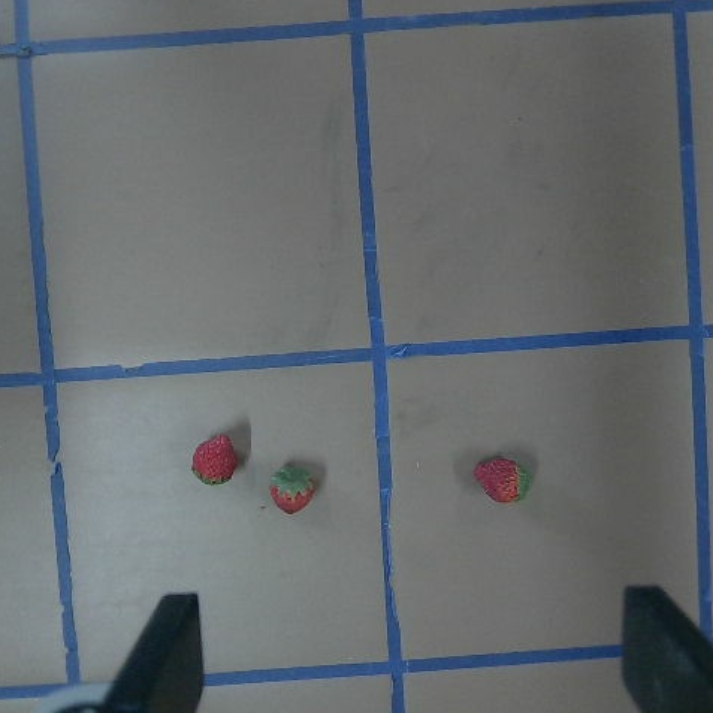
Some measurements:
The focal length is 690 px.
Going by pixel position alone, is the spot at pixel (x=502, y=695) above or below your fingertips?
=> below
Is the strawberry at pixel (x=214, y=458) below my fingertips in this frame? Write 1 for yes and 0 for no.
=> 0
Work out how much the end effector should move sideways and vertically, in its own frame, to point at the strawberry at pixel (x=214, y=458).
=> left 114 mm / down 48 mm
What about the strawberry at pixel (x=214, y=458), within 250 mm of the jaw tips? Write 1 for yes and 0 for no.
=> 0
